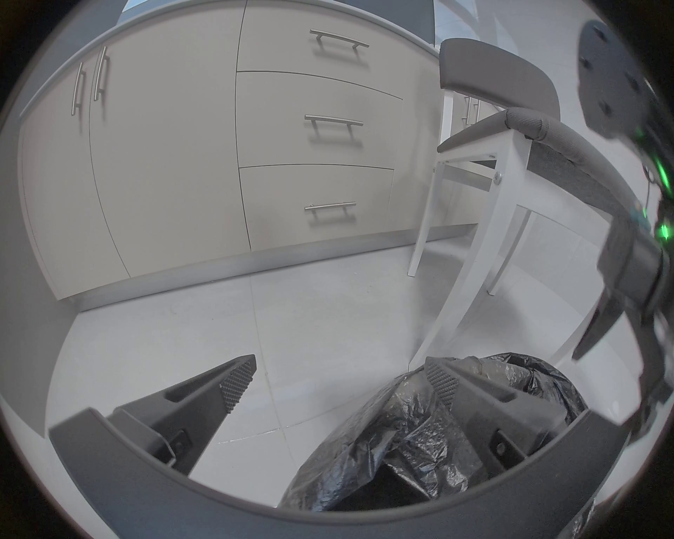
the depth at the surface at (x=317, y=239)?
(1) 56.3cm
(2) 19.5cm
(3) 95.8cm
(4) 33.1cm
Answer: 1
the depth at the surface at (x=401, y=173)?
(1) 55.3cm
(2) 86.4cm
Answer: 1
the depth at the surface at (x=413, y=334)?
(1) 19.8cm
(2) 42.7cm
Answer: 2
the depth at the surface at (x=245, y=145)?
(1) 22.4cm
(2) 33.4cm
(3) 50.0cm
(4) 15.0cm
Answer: 2
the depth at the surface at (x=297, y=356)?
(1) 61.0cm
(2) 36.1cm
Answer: 2
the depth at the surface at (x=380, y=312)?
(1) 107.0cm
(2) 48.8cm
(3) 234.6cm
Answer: 2
